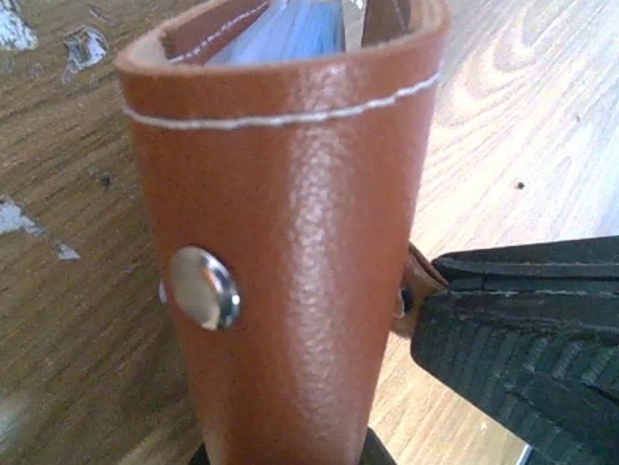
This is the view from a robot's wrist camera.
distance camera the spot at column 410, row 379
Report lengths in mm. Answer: approximately 177 mm
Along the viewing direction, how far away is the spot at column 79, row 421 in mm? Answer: approximately 88 mm
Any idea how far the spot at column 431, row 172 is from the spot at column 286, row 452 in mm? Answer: approximately 123 mm
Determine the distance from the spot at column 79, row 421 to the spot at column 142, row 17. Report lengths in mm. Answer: approximately 63 mm
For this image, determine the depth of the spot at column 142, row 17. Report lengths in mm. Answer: approximately 87 mm
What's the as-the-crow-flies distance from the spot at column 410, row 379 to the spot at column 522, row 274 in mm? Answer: approximately 103 mm
